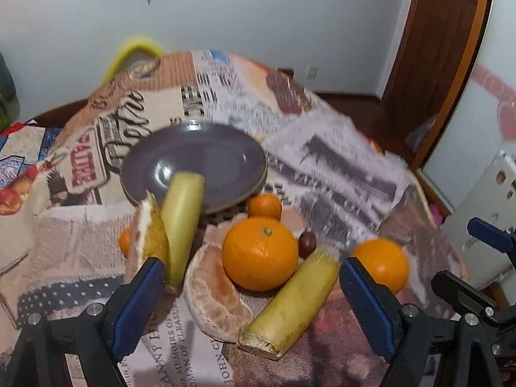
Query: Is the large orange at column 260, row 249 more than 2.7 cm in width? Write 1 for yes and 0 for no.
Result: 1
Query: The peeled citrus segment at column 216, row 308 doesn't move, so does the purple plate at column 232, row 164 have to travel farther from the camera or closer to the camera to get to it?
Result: closer
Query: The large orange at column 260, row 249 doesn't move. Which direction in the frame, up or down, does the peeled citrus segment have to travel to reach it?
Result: up
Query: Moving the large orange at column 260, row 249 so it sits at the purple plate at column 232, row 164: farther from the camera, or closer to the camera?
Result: farther
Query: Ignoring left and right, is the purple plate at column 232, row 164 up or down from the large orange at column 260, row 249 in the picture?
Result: up
